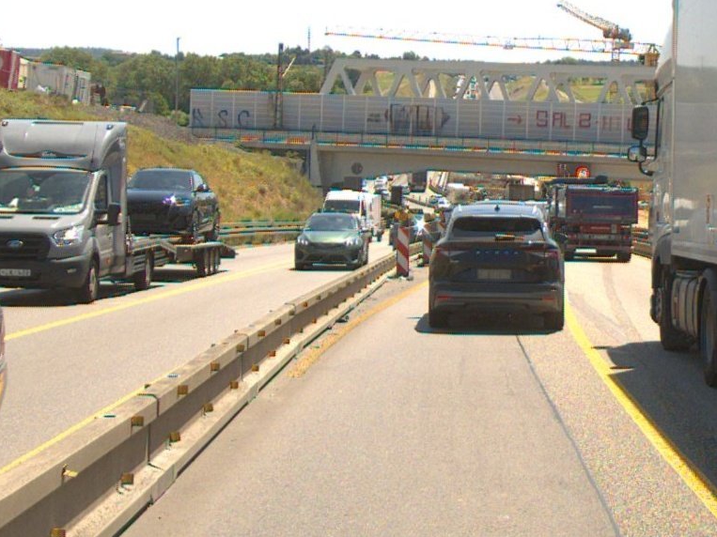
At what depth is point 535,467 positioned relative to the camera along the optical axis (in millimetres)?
9156

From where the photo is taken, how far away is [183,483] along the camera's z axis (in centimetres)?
869

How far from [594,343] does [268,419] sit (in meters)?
7.72

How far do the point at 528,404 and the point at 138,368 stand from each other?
170 inches

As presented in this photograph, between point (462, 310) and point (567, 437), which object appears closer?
point (567, 437)

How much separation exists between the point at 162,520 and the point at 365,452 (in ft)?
7.74

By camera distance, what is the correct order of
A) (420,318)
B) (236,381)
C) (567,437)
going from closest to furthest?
(567,437) < (236,381) < (420,318)

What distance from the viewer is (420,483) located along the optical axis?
8.78 metres

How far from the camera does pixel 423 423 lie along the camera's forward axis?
36.2 feet

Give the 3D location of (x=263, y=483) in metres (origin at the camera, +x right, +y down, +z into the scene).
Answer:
(-0.53, 1.15, 8.68)

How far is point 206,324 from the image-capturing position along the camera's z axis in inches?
802

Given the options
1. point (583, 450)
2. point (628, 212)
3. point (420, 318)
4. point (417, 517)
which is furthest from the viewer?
point (628, 212)

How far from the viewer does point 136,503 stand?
24.7 ft

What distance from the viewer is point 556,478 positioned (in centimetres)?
878

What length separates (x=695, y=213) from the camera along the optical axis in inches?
570

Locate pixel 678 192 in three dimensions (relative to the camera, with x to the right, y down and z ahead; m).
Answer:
(3.35, -0.75, 15.71)

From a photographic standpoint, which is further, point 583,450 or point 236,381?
point 236,381

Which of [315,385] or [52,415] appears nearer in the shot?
[52,415]

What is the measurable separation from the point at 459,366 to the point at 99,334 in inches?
215

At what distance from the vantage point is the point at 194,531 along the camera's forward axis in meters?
7.46

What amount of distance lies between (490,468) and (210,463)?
171 centimetres

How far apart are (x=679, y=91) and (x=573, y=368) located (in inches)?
121

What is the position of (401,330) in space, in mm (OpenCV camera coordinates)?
(570, 770, 19834)
